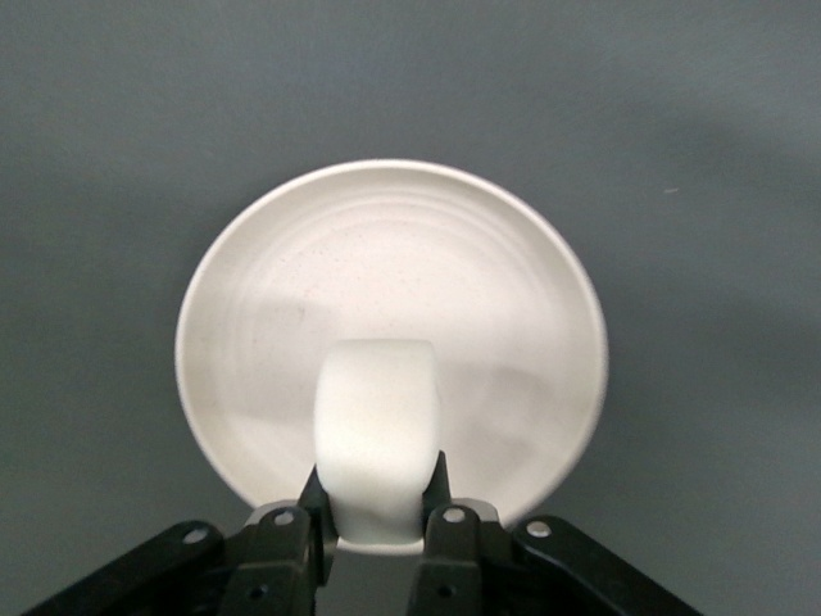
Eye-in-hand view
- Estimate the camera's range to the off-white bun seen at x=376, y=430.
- 12.9 cm.
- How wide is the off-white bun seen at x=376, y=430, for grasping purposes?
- 3.3 cm.
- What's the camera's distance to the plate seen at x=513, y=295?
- 24.3 cm.
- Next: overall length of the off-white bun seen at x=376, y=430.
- 5.8 cm.
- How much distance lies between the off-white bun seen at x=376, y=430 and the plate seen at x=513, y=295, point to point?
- 13.4 cm.
